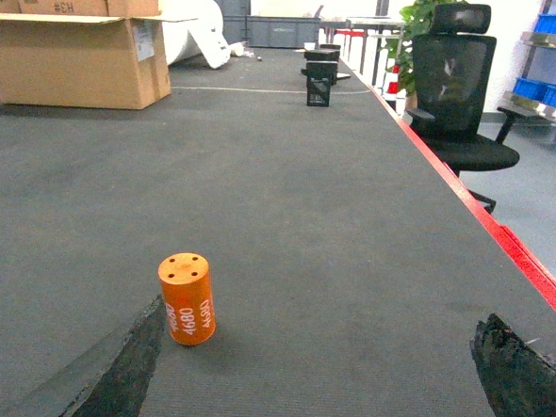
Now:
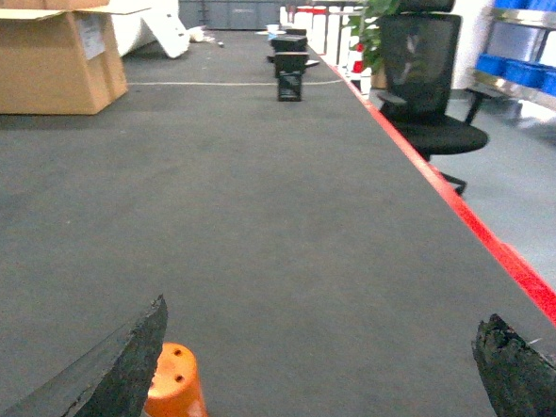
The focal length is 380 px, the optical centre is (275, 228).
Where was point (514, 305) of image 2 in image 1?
[501, 271]
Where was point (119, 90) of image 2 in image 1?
[163, 91]
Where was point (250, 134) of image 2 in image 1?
[277, 130]
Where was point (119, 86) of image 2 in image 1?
[164, 87]
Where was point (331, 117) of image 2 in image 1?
[355, 120]
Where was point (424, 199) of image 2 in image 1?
[433, 187]
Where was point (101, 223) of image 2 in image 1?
[139, 189]
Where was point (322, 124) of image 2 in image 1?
[346, 125]
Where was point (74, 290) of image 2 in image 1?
[114, 233]
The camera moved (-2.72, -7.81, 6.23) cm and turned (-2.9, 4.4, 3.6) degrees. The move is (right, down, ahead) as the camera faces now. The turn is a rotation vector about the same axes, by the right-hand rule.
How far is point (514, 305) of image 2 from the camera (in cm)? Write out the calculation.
Match in image 1: (501, 271)
Lens distortion: small
Without the rotation = (501, 271) rotated by (2.9, -4.4, -3.6) degrees = (464, 238)
Shift in y = 238 - 305 = -67 px
Pixels from centre = 238 - 228 = 10 px
Depth = (focal length * move down - pixels from centre * move ahead) / shift = (380 * (-7.81) - 10 * 6.23) / (-67) = (-2967.8 - 62.3) / (-67) = -3030.1 / (-67) = 45.2 cm
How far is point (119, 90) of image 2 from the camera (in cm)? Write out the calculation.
Match in image 1: (163, 91)
Lens distortion: small
Without the rotation = (163, 91) rotated by (2.9, -4.4, -3.6) degrees = (118, 73)
Shift in y = 73 - 90 = -17 px
Pixels from centre = 73 - 228 = -155 px
Depth = (focal length * move down - pixels from centre * move ahead) / shift = (380 * (-7.81) - (-155) * 6.23) / (-17) = (-2967.8 - (-965.65)) / (-17) = -2002.15 / (-17) = 117.8 cm
